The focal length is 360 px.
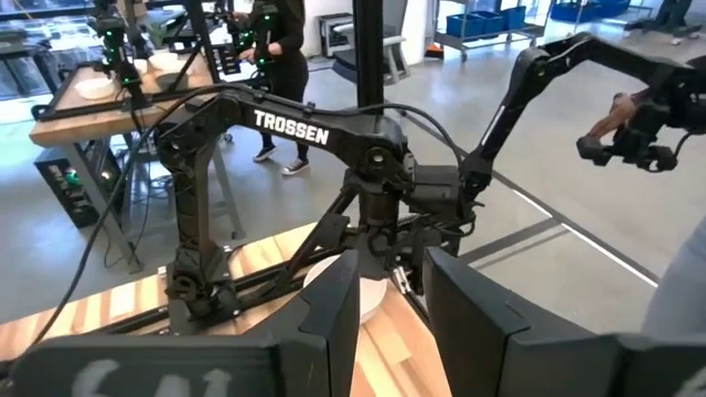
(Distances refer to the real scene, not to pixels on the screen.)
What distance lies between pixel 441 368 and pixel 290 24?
6.180 ft

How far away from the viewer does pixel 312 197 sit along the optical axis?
8.161 ft

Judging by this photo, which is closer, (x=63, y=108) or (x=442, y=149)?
(x=63, y=108)

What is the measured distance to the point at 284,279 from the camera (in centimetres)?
71.3

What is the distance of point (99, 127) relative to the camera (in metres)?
1.55

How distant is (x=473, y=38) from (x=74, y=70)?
469.4cm

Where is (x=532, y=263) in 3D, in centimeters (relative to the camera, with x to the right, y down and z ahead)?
(94.5, 32.7, 191.6)

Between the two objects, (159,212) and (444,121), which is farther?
(444,121)

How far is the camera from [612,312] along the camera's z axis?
1646mm

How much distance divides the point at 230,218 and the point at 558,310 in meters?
1.84

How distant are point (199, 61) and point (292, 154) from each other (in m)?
1.03

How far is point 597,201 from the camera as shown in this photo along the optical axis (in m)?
2.33

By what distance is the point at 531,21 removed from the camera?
18.153 ft

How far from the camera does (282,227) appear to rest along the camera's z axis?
2236 mm

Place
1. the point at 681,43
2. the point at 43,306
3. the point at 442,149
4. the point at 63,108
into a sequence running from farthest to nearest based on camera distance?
the point at 681,43 → the point at 442,149 → the point at 43,306 → the point at 63,108

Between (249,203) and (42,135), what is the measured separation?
3.854ft

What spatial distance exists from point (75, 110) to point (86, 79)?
0.42 meters

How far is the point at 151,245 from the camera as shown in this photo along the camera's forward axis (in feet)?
6.90

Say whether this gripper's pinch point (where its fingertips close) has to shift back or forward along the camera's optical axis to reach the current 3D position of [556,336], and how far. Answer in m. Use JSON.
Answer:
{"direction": "back", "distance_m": 0.053}

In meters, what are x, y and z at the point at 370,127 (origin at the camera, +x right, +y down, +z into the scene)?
(0.016, -0.091, 0.435)

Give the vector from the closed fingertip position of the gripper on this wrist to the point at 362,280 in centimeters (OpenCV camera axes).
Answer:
(0.1, 12.9, 56.6)

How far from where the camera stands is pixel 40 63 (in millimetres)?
3180

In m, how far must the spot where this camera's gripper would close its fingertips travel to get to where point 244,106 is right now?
0.38

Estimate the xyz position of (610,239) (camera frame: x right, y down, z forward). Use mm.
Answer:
(1460, 216, 2036)

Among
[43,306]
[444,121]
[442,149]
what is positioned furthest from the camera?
[444,121]

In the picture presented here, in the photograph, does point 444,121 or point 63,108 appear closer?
point 63,108

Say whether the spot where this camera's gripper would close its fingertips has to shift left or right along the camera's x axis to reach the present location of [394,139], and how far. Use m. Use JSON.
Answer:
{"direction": "right", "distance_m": 0.035}
